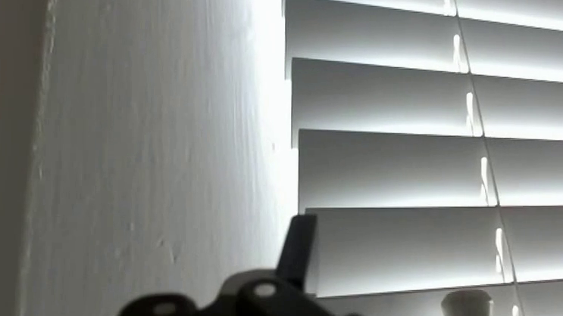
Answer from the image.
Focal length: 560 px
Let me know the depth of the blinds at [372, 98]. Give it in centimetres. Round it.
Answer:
About 31cm.
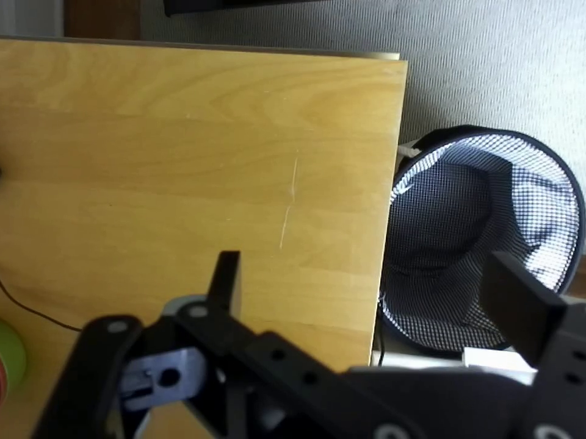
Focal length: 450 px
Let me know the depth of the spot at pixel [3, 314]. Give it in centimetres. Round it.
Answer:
About 40cm.
